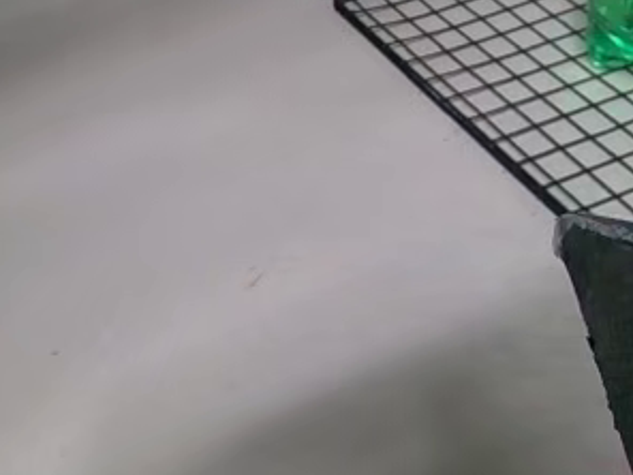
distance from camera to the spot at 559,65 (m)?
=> Its depth is about 0.311 m.
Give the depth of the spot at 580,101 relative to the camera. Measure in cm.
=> 29.7 cm, roughly.
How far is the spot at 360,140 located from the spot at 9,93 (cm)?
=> Roughly 12.8 cm.
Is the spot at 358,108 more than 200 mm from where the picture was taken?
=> Yes.
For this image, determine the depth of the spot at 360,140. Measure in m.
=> I'd say 0.280 m.
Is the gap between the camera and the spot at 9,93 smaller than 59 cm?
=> Yes.
